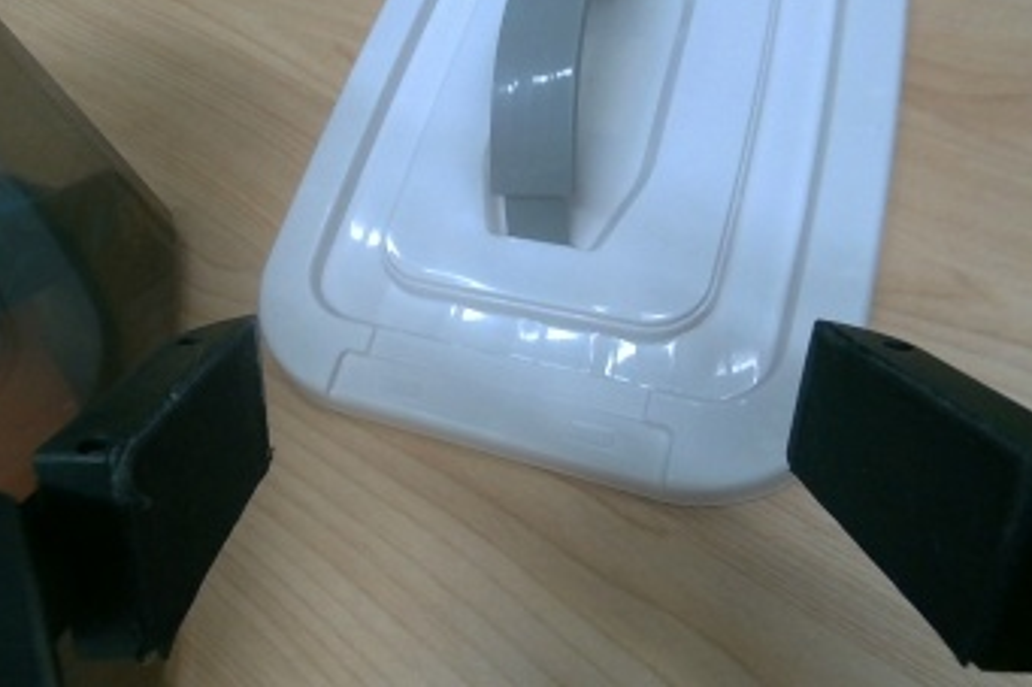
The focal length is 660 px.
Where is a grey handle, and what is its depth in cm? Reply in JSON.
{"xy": [543, 98], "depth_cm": 17.3}
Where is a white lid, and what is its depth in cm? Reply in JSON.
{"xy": [609, 234], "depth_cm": 18.6}
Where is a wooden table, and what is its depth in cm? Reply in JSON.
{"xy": [1003, 158], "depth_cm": 17.8}
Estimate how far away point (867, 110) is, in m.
0.183
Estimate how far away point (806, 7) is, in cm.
20.4
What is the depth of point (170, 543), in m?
0.071
